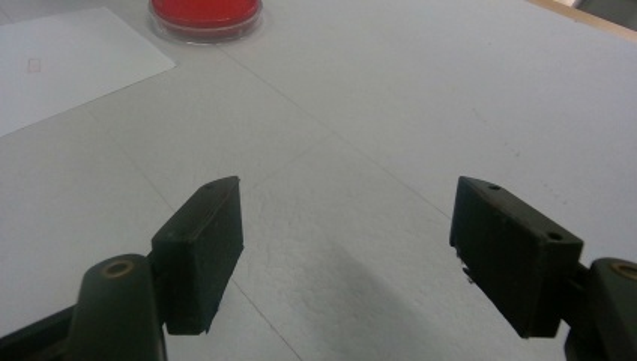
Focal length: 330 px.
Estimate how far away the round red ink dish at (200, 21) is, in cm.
22.4
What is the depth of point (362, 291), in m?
0.13
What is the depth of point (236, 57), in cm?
22.0
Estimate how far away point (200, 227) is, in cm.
6.9
